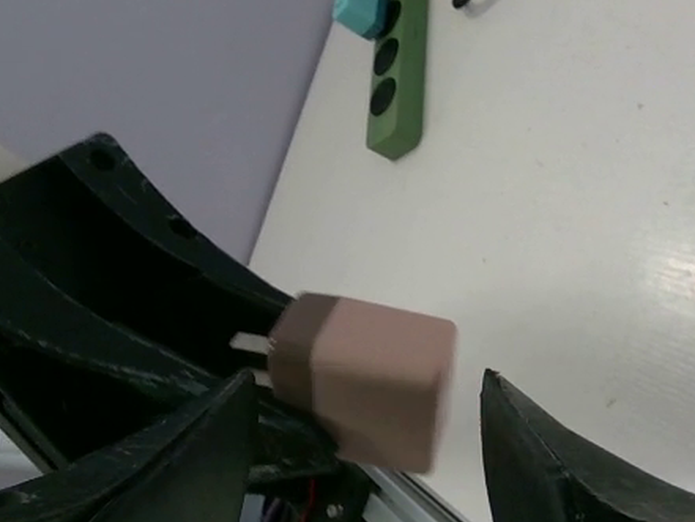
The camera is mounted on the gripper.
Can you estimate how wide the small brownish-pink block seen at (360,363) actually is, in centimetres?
4.4 centimetres.
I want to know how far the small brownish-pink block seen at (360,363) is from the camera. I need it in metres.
0.146 metres.
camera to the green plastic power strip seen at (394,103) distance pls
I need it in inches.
21.3 inches.
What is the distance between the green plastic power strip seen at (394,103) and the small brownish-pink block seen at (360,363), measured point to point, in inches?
17.3 inches.
